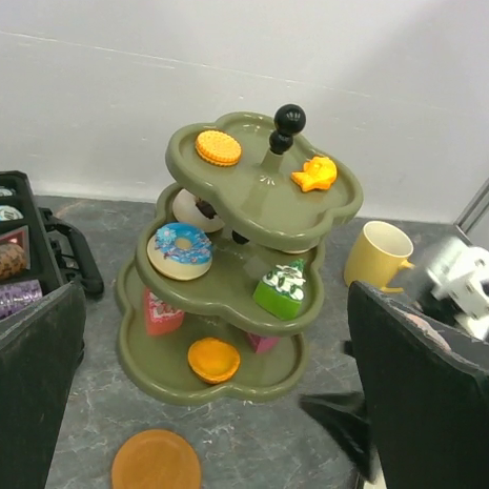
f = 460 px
Operator: Report the distance the orange cookie @ (218, 147) lies ahead of the fingertips along the gripper's heading.
a. 23.1 inches
b. 11.0 inches
Robot: b
